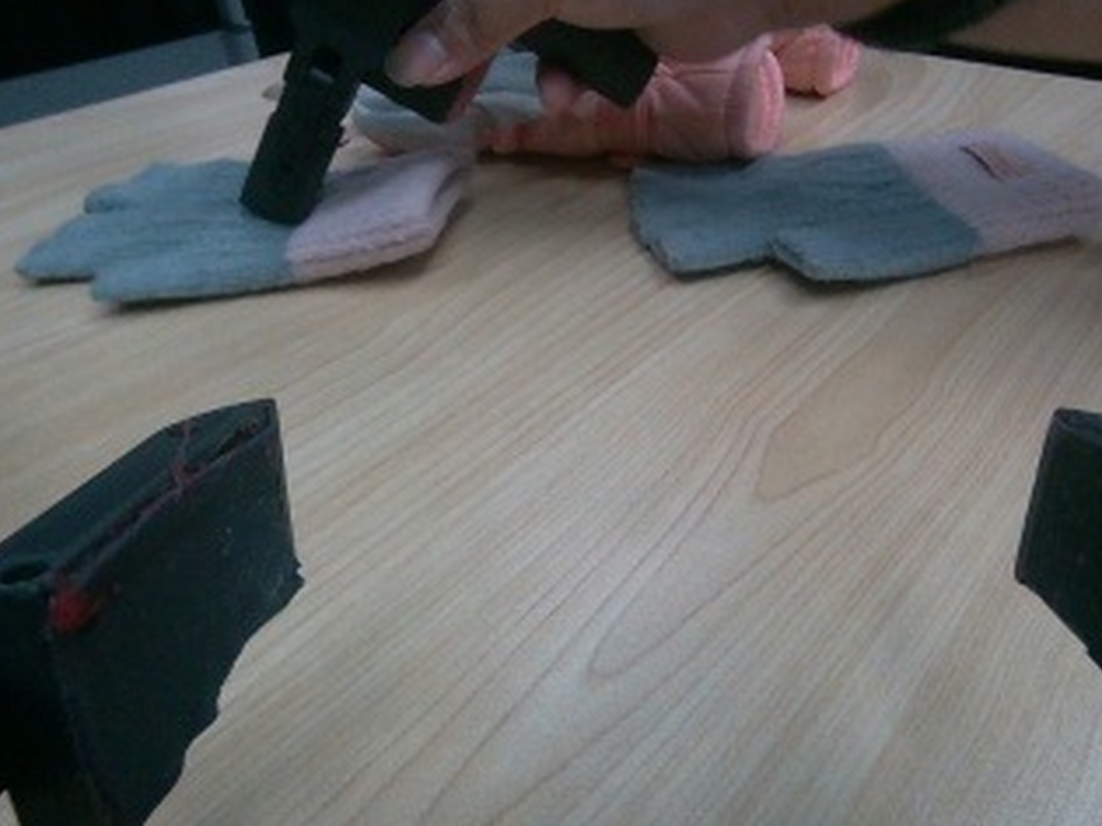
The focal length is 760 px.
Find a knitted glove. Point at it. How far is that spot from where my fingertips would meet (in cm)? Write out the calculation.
Where the fingertips would meet: pixel (649, 457), depth ≈ 11.4 cm
Knitted glove: pixel (166, 239), depth ≈ 27.6 cm
Ahead = object depth - fingertip depth = 27.6 - 11.4 = 16.2 cm
Right of the fingertips ≈ -16.2 cm
Down from the fingertips ≈ -6.8 cm
Total distance = √(ahead² + right² + down²) = √(16.2² + (-16.2)² + (-6.8)²) = 23.9 cm
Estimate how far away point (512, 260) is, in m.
0.27
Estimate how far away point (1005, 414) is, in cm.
19.4
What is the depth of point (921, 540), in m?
0.16
